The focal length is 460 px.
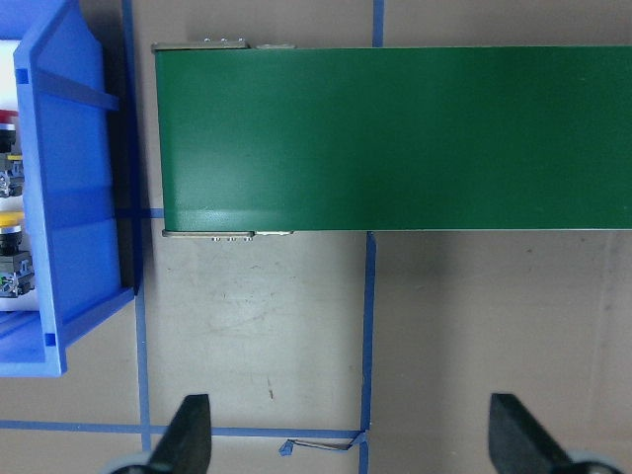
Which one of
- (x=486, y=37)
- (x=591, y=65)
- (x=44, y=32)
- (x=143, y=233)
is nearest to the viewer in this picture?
(x=44, y=32)

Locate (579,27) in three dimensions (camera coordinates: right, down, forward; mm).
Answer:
(246, -200, 430)

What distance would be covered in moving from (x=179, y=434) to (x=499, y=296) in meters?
0.42

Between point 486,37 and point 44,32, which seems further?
point 486,37

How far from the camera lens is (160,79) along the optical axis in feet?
1.25

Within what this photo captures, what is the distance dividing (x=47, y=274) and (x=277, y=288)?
21.2 cm

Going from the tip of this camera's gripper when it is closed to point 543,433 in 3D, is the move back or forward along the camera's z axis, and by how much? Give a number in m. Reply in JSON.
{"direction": "back", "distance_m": 0.040}

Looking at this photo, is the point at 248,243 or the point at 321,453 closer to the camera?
the point at 248,243

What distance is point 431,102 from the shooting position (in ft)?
1.24

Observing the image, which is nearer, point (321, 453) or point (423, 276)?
point (423, 276)

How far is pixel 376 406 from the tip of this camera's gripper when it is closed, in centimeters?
35.9

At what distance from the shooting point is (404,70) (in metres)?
0.38

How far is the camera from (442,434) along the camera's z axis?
1.633 feet

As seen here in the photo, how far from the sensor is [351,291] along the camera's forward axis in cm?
47.5

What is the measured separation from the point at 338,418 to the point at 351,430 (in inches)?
0.77

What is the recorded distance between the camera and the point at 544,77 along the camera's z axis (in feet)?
1.23

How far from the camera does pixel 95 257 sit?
421mm

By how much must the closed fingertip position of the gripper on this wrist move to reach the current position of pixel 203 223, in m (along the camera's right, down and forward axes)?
(-0.112, -0.071, 0.237)

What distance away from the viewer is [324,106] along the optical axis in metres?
0.38

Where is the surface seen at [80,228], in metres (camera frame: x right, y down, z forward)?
(-0.205, -0.009, 0.395)

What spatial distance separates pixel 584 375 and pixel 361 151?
1.125 ft

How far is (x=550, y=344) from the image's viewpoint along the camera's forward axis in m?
0.48

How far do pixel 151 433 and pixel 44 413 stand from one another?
0.12m

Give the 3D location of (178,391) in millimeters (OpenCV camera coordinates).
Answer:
(-152, 165, 496)

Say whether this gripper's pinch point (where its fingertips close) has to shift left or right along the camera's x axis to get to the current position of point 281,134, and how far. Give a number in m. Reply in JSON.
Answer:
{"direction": "left", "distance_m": 0.043}

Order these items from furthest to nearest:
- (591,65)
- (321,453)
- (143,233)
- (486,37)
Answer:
(321,453) > (143,233) > (486,37) > (591,65)

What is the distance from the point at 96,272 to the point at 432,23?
389 millimetres
